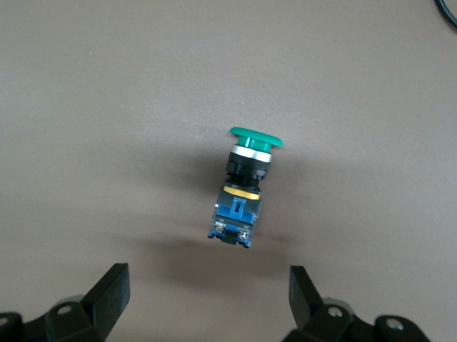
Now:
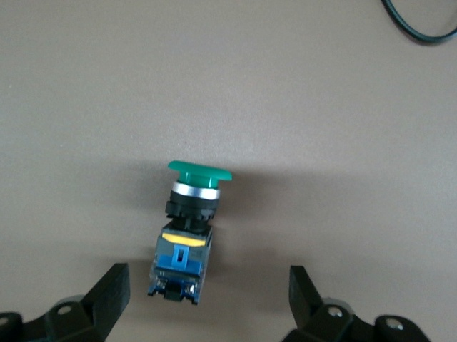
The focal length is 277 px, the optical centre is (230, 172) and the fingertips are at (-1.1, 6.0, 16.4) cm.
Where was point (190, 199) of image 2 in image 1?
[248, 160]
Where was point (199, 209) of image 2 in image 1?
[256, 169]
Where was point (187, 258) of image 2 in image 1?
[243, 209]
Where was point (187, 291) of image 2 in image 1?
[240, 237]
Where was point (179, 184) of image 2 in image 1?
[239, 147]
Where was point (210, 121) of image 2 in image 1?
[263, 95]
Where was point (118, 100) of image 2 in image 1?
[183, 70]
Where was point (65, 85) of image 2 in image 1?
[137, 54]
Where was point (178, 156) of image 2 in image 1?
[234, 124]
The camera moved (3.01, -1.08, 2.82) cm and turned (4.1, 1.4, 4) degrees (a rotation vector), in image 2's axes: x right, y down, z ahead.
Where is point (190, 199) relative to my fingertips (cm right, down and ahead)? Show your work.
Match in image 1: (248, 160)
Lens distortion: small
With the camera's turn undone = (248, 160) rotated by (-4.1, -1.4, -4) degrees = (241, 179)
Parallax in x = 241 − 190 = 51 px
Pixels from centre = 241 − 230 = 11 px
Depth = (focal length × move right − pixels from centre × move ahead) / parallax = (277 × 3.01 − 11 × 2.82) / 51 = (833.77 − 31.02) / 51 = 802.75 / 51 = 15.7 cm
Right of the camera = (x − centre x) × depth / focal length = (190 − 230) × 15.7 / 277 = -2.3 cm
Down from the camera = (y − centre y) × depth / focal length = (199 − 172) × 15.7 / 277 = 1.5 cm
Offset = (right, down, depth) − fingertips = (-2.3, 1.5, 15.7) − (-1.1, 6.0, 16.4) = (-1.2, -4.5, -0.7) cm
Is that point where the fingertips would close? no
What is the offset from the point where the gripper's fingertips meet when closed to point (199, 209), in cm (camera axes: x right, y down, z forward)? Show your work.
Match in image 1: (256, 169)
Lens distortion: small
With the camera's turn undone = (256, 169) rotated by (-4.1, -1.4, -4) degrees = (250, 187)
Parallax in x = 250 − 199 = 51 px
Pixels from centre = 250 − 230 = 20 px
Depth = (focal length × move right − pixels from centre × move ahead) / parallax = (277 × 3.01 − 20 × 2.82) / 51 = (833.77 − 56.4) / 51 = 777.37 / 51 = 15.2 cm
Right of the camera = (x − centre x) × depth / focal length = (199 − 230) × 15.2 / 277 = -1.7 cm
Down from the camera = (y − centre y) × depth / focal length = (209 − 172) × 15.2 / 277 = 2.0 cm
Offset = (right, down, depth) − fingertips = (-1.7, 2.0, 15.2) − (-1.1, 6.0, 16.4) = (-0.6, -4.0, -1.2) cm
Is that point where the fingertips would close? no
